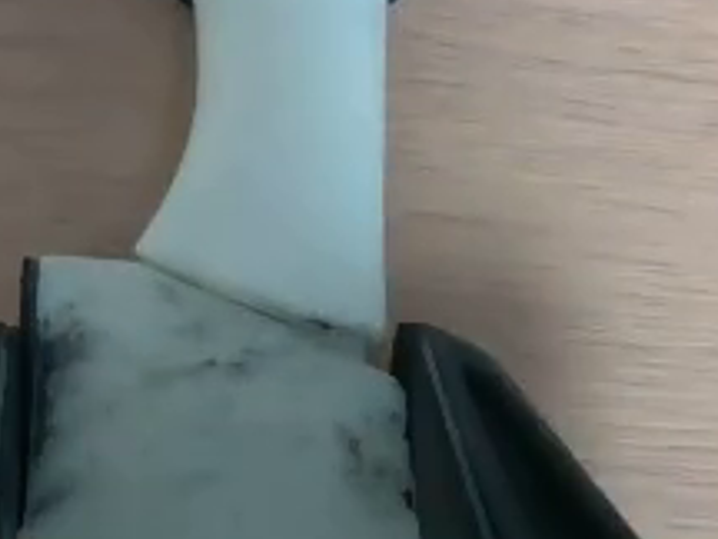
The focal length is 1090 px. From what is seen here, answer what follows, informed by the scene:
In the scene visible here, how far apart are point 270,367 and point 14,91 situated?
0.168ft

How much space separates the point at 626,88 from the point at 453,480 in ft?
0.233

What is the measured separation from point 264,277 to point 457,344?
0.022 m

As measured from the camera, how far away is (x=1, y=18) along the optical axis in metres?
0.139

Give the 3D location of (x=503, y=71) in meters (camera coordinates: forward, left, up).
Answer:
(0.152, -0.018, 0.025)

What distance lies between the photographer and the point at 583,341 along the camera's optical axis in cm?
14.5

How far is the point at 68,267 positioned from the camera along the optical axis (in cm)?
11.8

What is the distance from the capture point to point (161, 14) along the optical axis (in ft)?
0.471

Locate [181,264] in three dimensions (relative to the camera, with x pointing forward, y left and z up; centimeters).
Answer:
(12.1, 2.0, 0.1)

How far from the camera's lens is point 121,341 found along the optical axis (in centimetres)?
11.5

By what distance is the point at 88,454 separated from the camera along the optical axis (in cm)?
11.1

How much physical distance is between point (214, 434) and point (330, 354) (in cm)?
1.6

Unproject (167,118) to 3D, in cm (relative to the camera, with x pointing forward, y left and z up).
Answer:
(14.0, 2.5, 1.9)

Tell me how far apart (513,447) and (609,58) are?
69 mm

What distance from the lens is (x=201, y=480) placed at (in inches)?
4.46

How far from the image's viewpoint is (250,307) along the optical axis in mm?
121

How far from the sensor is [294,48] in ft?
0.419

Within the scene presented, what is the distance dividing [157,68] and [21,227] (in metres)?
0.028
